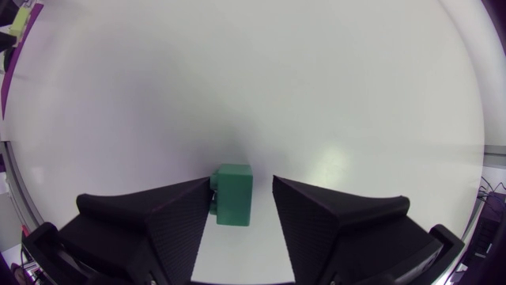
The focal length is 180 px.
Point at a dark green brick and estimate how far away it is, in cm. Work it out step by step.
Position in the image: (233, 194)
Opposite edges: (213, 195), (251, 195)
Apparent span = 251 - 213 = 38 px
Actual span ≈ 2.5 cm
Depth = focal length × actual span / apparent span = 180 × 2.5 / 38 = 11.8 cm
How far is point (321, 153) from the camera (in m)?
0.125
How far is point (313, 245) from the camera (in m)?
0.061
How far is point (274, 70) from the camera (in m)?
0.125
